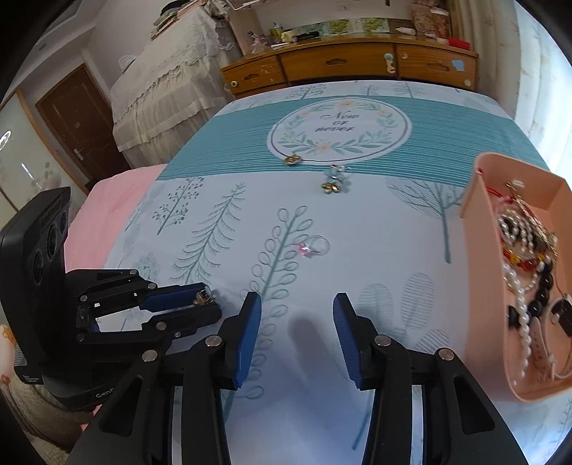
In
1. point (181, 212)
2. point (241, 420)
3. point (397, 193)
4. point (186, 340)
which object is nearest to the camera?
point (241, 420)

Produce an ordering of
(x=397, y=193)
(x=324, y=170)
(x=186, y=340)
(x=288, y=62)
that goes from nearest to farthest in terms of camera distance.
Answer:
(x=186, y=340) → (x=397, y=193) → (x=324, y=170) → (x=288, y=62)

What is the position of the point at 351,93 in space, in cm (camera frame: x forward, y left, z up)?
(32.3, -10.4, 28.2)

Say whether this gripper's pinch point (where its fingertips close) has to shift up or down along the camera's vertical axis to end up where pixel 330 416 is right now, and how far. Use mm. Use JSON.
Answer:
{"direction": "down", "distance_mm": 67}

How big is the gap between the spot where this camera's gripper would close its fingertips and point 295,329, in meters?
0.022

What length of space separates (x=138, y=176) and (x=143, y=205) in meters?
0.683

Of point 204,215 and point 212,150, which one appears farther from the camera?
point 212,150

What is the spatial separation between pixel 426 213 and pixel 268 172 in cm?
17.4

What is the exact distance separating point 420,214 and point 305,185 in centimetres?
11.2

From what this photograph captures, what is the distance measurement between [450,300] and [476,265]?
0.030 metres

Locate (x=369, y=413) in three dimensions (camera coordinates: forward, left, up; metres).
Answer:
(0.097, -0.044, -0.099)

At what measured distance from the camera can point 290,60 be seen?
708mm

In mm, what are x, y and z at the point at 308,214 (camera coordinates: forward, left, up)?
(190, -12, 28)

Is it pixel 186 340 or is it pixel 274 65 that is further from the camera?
pixel 274 65

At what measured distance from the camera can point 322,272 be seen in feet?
0.518

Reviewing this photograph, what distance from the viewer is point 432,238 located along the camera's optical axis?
145 mm

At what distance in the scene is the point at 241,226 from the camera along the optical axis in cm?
20.6

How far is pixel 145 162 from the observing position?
1.547 metres

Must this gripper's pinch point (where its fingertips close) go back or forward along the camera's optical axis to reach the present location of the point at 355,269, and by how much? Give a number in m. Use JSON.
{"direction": "forward", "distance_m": 0.022}

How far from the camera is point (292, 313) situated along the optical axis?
0.147 metres

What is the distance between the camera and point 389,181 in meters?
0.186

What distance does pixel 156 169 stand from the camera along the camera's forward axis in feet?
2.362

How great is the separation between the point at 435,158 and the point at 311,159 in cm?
14.0

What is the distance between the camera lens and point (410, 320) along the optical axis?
12.0 cm

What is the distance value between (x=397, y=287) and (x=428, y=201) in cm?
8.5

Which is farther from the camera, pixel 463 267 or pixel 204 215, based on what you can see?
pixel 204 215

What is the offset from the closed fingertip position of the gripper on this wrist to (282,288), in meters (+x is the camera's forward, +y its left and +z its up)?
(0.030, 0.010, 0.006)
